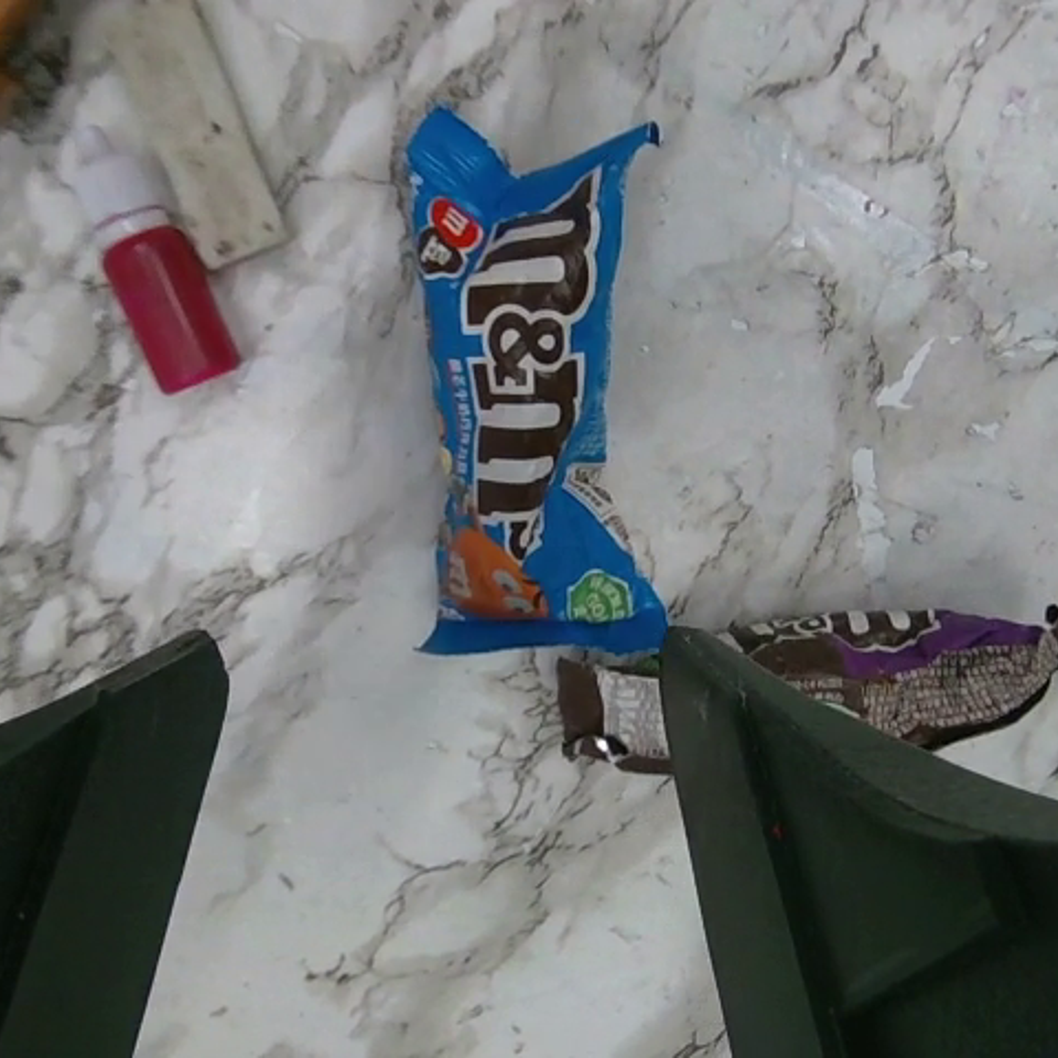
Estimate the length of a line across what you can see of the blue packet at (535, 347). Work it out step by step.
True span ~ 10.5 cm
Edge pixels: (532, 173), (541, 647)
Span in pixels = sqrt((541 - 532)**2 + (647 - 173)**2) = 474 px
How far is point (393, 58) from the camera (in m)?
0.19
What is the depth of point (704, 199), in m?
0.20
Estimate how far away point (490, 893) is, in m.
0.26
